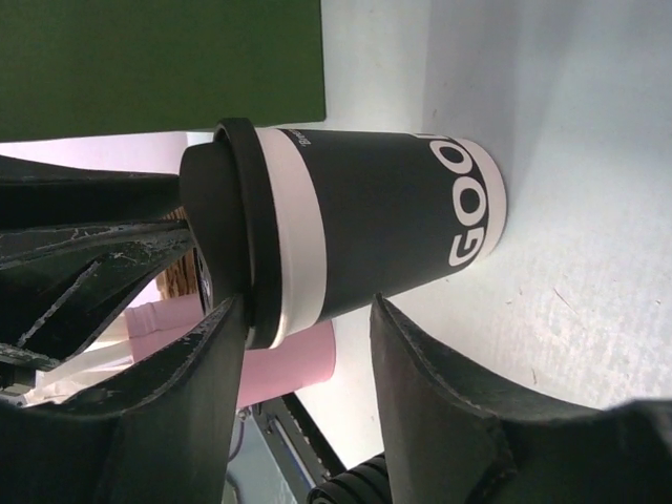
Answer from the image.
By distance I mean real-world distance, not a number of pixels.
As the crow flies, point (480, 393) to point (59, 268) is 6.1 inches.
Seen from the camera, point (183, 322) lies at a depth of 13.4 inches.
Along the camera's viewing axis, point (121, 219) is 7.5 inches out.
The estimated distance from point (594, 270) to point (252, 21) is 9.7 inches.
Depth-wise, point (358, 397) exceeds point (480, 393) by 11.3 inches.
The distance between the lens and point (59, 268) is 6.4 inches.
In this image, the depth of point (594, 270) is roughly 6.7 inches.
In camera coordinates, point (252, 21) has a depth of 11.4 inches.
